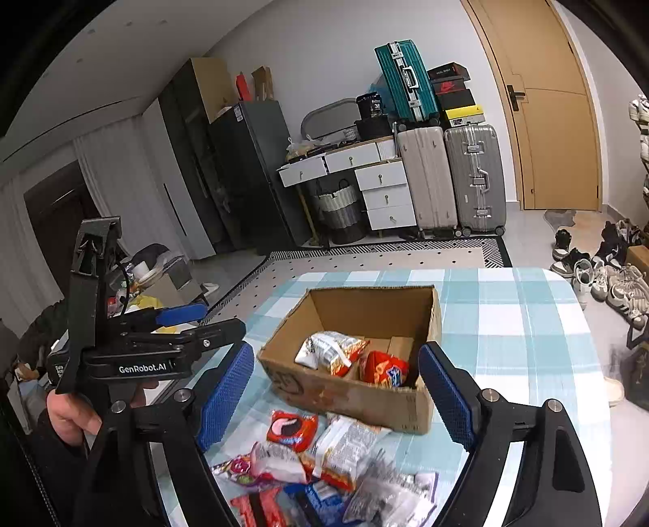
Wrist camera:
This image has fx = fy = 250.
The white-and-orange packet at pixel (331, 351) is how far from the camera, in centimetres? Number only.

32.1

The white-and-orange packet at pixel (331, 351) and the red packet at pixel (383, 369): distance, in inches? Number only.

3.4

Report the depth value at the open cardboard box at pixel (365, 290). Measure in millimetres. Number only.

344

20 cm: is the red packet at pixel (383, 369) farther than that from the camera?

yes

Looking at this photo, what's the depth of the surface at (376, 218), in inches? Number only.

70.2

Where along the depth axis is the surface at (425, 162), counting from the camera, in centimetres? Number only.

138.1

